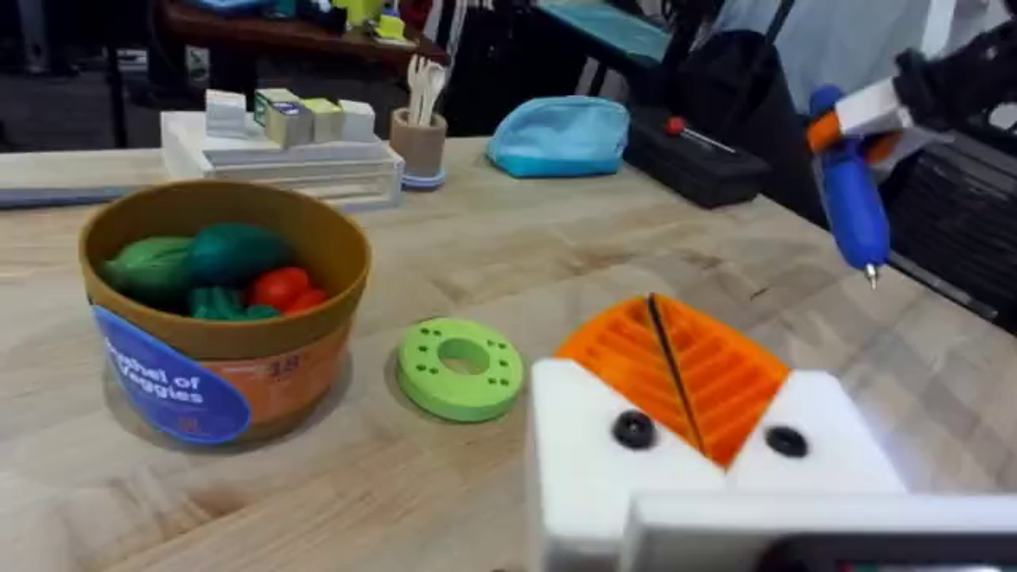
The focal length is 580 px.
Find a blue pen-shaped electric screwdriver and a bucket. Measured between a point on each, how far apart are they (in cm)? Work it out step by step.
Blue pen-shaped electric screwdriver: pixel (852, 204), depth: about 52.4 cm
Bucket: pixel (239, 391), depth: about 28.3 cm
Gap across the image: about 46.3 cm
Depth gap = 52.4 - 28.3 = 24.1 cm
Straight-line distance = sqrt(gap across the image^2 + depth gap^2) = sqrt(46.3^2 + 24.1^2) = 52.2 cm
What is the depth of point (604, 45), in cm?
188.5
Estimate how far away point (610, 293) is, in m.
0.567
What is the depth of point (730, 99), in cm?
163.9
